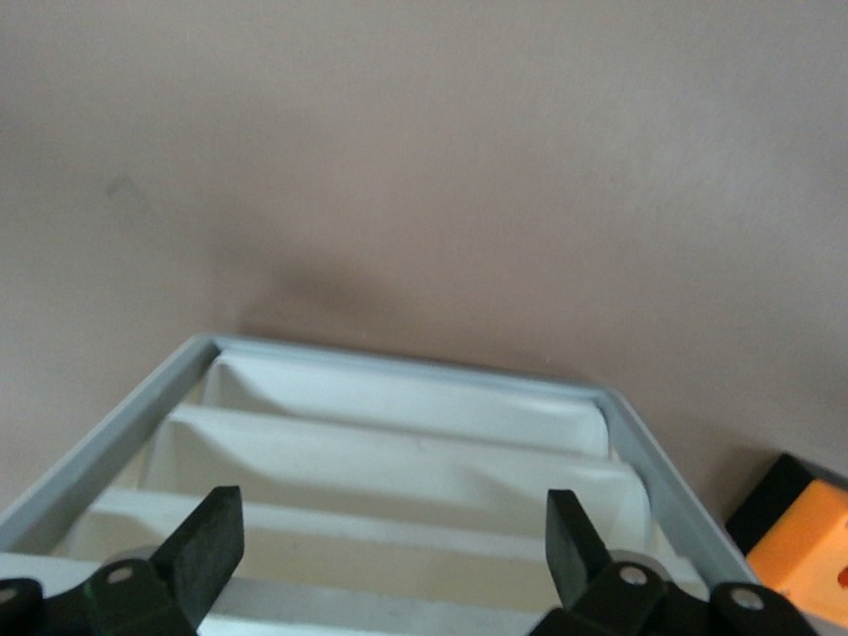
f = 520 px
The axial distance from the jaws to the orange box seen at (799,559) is 0.152 m.
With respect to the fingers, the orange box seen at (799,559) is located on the right.
